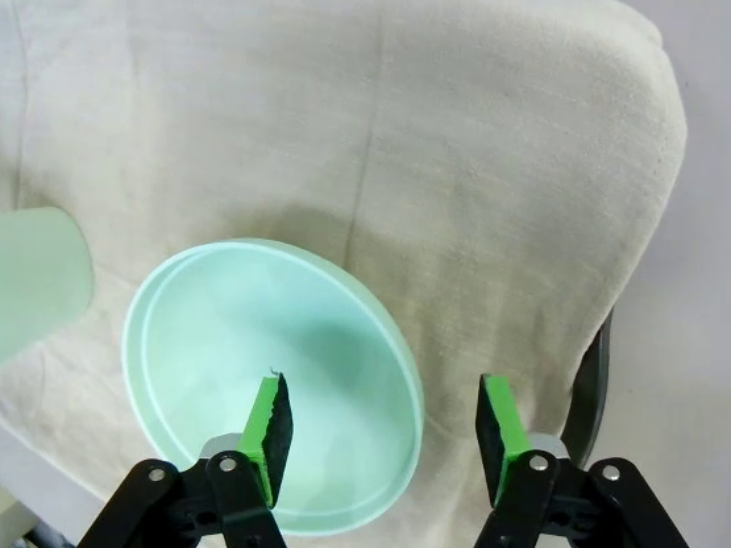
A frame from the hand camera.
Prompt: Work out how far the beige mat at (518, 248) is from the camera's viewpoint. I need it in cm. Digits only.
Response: 16.9

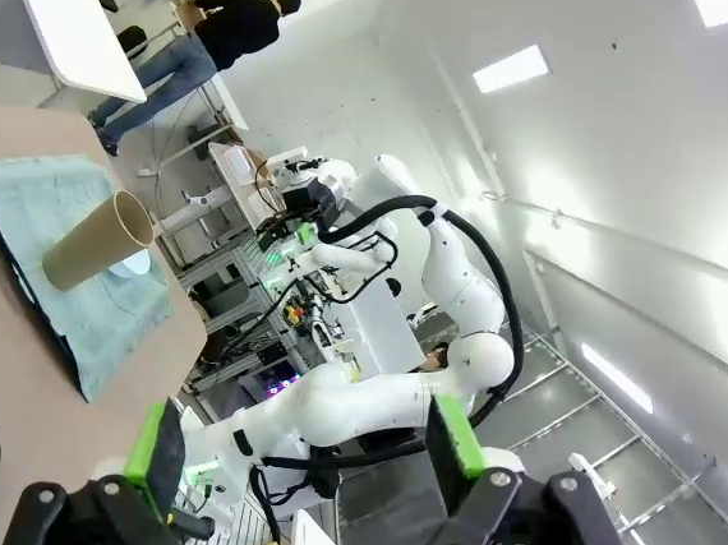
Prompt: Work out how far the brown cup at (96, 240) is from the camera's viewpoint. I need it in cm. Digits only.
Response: 53.2

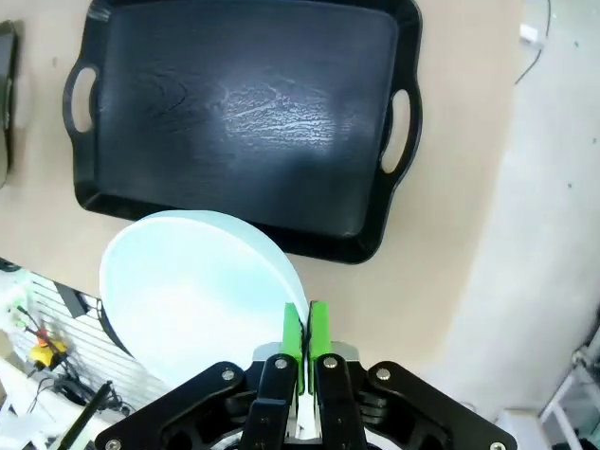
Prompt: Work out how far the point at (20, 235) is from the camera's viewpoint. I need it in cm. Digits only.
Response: 46.8

